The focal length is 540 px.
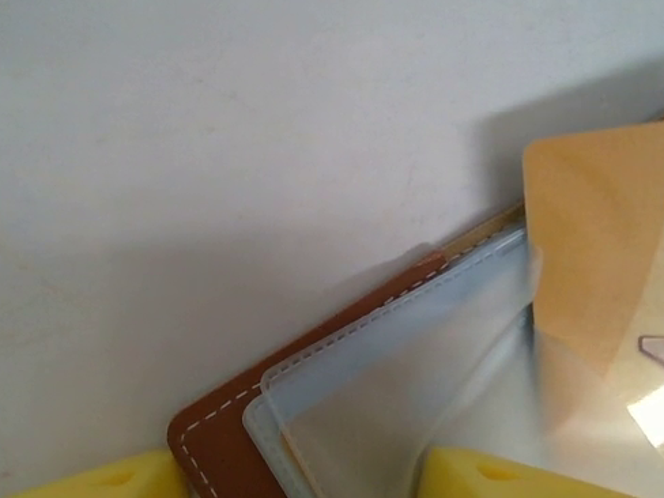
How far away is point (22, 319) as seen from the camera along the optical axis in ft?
0.27

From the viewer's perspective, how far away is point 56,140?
82 millimetres

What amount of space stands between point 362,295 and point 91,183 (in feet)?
0.16

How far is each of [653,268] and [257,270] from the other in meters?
0.07

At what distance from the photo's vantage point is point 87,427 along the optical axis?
0.08m

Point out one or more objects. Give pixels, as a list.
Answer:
- clear sleeve (404, 384)

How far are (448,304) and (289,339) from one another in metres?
0.03

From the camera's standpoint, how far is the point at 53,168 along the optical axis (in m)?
0.08

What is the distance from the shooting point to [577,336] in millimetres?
96

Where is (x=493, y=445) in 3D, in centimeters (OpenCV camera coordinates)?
(2.9, 3.6, 9.7)

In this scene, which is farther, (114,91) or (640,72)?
(640,72)

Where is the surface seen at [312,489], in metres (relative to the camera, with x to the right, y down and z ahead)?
(-0.003, 0.041, 0.089)

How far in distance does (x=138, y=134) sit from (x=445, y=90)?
5.4 centimetres

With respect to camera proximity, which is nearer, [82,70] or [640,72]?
[82,70]

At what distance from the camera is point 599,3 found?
4.13 inches

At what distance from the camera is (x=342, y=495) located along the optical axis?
0.295 feet

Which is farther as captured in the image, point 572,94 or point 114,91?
point 572,94

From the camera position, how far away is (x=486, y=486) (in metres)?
0.07
